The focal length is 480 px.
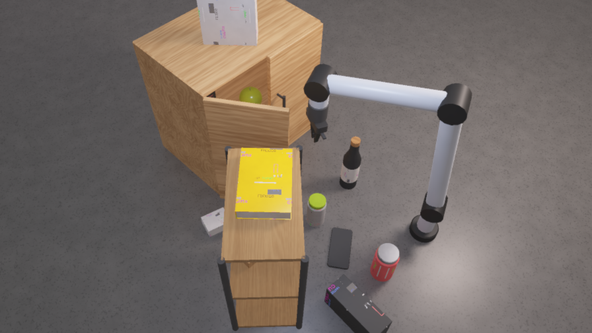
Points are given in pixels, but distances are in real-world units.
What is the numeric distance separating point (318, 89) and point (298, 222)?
0.36m

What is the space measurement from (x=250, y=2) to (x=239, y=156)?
42.7 centimetres

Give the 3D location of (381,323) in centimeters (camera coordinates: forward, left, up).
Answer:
(131.1, -23.3, -42.7)

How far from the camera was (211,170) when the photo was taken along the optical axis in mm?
1575

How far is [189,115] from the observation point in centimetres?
143.5

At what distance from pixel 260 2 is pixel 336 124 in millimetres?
558

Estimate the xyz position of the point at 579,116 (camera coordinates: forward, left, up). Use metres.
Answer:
(1.939, -1.142, 0.201)

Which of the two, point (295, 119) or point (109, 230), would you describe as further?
point (295, 119)

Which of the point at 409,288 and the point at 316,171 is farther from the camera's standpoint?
the point at 316,171

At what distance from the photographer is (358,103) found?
1951mm

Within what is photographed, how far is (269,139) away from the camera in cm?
136.1

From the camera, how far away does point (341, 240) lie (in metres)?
1.56

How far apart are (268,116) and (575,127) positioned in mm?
1324

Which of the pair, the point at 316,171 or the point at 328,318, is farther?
the point at 316,171

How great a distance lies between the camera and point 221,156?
4.804ft

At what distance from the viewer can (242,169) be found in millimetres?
1158

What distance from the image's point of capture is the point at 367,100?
4.003ft
